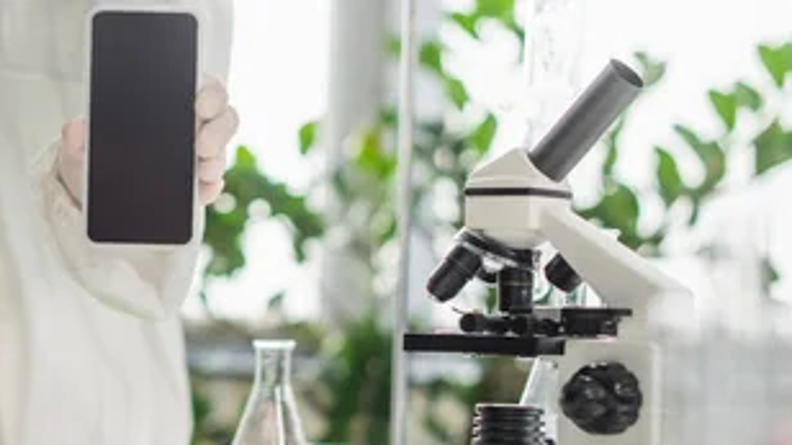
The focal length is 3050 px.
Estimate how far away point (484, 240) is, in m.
2.008
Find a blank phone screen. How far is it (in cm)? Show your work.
Position in the image: (142, 129)
Edges: (140, 243), (145, 14)
Apparent size = sqrt((145 - 140)^2 + (243 - 14)^2) = 229 px
Real size: about 16.8 cm
Depth = focal length * real size / apparent size = 3050 * 16.8 / 229 = 223.8 cm
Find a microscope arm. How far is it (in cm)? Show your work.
Position in the image: (615, 273)
Edges: (541, 212), (677, 320)
Apparent size = sqrt((677 - 541)^2 + (320 - 212)^2) = 174 px
Real size: about 11.0 cm
Depth = focal length * real size / apparent size = 3050 * 11.0 / 174 = 192.8 cm
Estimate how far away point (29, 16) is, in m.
2.864
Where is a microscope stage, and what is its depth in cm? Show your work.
Position in the image: (484, 345)
Edges: (405, 343), (564, 345)
Apparent size = sqrt((564 - 405)^2 + (345 - 343)^2) = 159 px
Real size: about 10.3 cm
Depth = focal length * real size / apparent size = 3050 * 10.3 / 159 = 197.6 cm
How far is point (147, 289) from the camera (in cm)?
273.1
